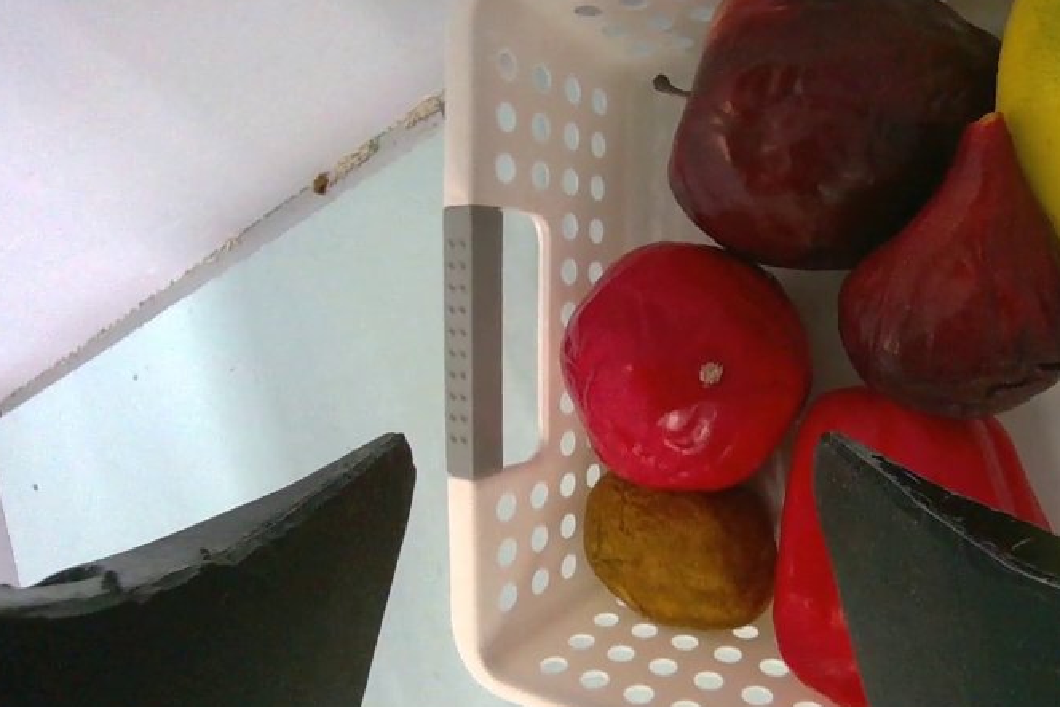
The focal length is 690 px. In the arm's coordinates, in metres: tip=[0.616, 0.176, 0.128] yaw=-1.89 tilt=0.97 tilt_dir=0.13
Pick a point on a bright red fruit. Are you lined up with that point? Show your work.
Bright red fruit: at (685, 348)
Spot straight below the gripper: (686, 431)
Error right in the picture ≈ 0.001 m
Error up in the picture ≈ 0.022 m
Picture right, in the arm's axes = (cos(yaw), sin(yaw)) = (cos(-1.89), sin(-1.89)) = (-0.314, -0.949)
Picture up, in the arm's axes = (-sin(yaw), cos(yaw)) = (0.949, -0.314)
Move = error right × picture right + error up × picture up = 0.001 × (-0.314, -0.949) + 0.022 × (0.949, -0.314) = (0.021, -0.008) m
Goal = tip + move = (0.616, 0.176) + (0.021, -0.008) = (0.637, 0.168) m
Length of the move = √(0.021² + (-0.008)²) = 0.022 m
Lined up (within 0.02 m)? 0.022 ≥ 0.02, so no
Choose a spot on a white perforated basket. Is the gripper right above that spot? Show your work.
White perforated basket: at (559, 133)
Spot straight below the gripper: (686, 431)
Error right in the picture ≈ -0.053 m
Error up in the picture ≈ 0.090 m
Picture right, in the arm's axes = (cos(yaw), sin(yaw)) = (cos(-1.89), sin(-1.89)) = (-0.314, -0.949)
Picture up, in the arm's axes = (-sin(yaw), cos(yaw)) = (0.949, -0.314)
Move = error right × picture right + error up × picture up = -0.053 × (-0.314, -0.949) + 0.090 × (0.949, -0.314) = (0.102, 0.022) m
Goal = tip + move = (0.616, 0.176) + (0.102, 0.022) = (0.718, 0.198) m
Length of the move = √(0.102² + 0.022²) = 0.104 m
Lined up (within 0.02 m)? 0.104 ≥ 0.02, so no
